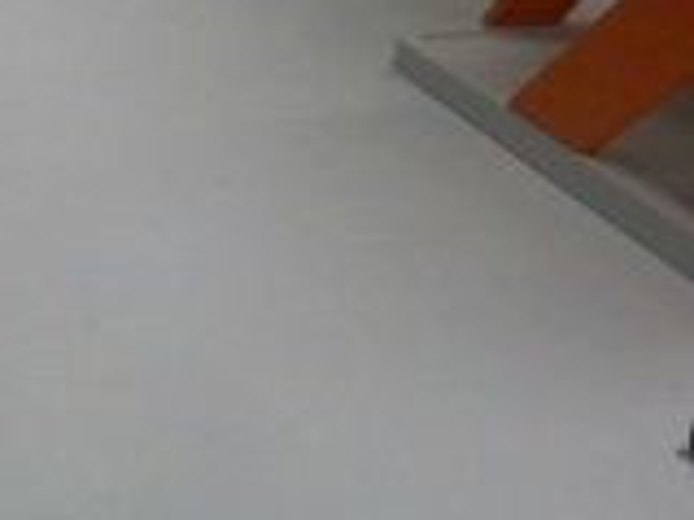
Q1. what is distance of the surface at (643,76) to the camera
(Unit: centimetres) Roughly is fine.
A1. Approx. 29 centimetres

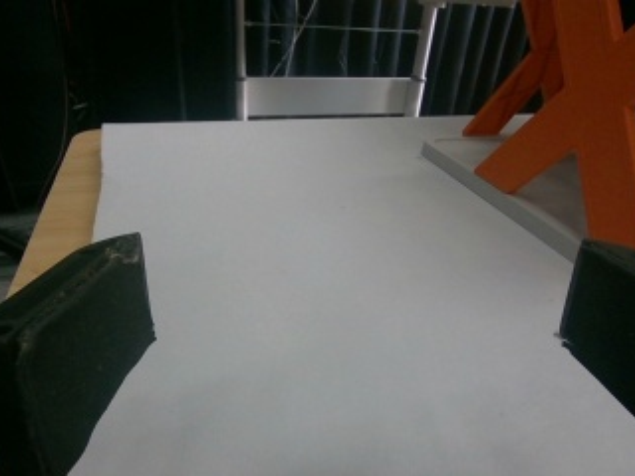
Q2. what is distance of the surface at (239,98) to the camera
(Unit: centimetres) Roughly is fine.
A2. Approx. 168 centimetres

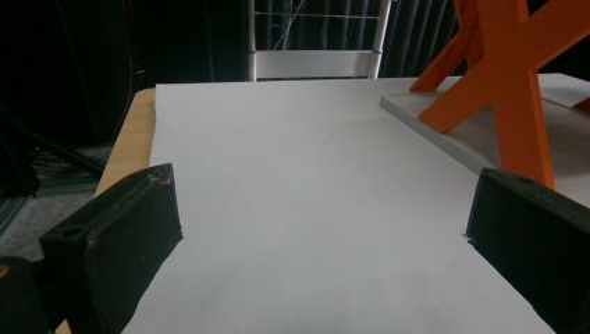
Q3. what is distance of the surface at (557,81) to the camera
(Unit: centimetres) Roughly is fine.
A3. Approx. 53 centimetres

